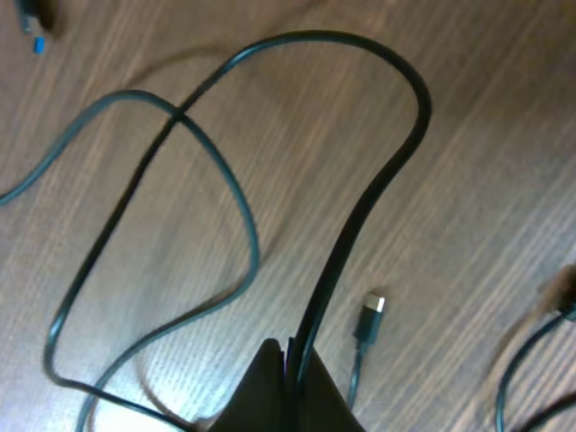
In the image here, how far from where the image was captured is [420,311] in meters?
0.18

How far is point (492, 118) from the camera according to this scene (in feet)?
0.56

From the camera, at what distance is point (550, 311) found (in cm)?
17.5

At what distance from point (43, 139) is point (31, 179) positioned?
0.02 m

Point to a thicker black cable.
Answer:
[425, 107]

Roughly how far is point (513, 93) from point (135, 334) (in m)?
0.22

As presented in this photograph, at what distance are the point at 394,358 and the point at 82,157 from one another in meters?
0.19

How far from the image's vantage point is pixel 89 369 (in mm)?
222

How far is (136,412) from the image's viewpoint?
0.22 meters

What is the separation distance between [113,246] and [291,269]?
9.8 cm

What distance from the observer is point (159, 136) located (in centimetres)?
20.0

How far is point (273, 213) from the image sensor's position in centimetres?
19.3

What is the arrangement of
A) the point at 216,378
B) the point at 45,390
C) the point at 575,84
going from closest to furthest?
the point at 575,84 → the point at 216,378 → the point at 45,390

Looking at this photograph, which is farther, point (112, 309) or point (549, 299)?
point (112, 309)

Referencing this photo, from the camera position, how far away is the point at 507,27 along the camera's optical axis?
16.7cm

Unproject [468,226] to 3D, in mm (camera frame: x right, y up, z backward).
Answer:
(83, -5, -178)

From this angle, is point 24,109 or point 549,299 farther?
point 24,109

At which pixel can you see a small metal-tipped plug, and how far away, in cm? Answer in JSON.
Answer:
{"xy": [371, 318], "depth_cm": 18.7}

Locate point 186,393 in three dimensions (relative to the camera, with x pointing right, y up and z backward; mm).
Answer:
(-55, -97, -212)

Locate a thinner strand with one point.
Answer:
[255, 245]
